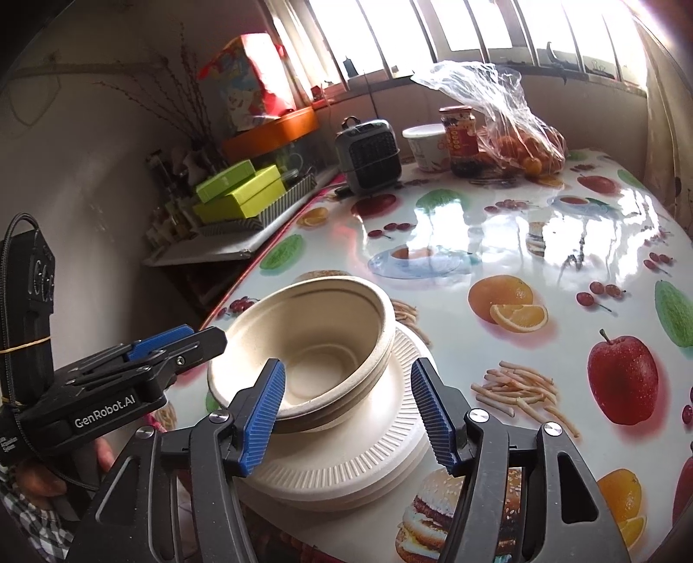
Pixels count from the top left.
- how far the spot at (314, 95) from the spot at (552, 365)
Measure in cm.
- 91.9 cm
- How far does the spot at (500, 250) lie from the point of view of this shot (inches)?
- 10.3 in
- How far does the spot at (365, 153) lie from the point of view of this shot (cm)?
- 43.1 cm
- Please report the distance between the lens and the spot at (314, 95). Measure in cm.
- 68.8 cm
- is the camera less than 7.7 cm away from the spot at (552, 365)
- no
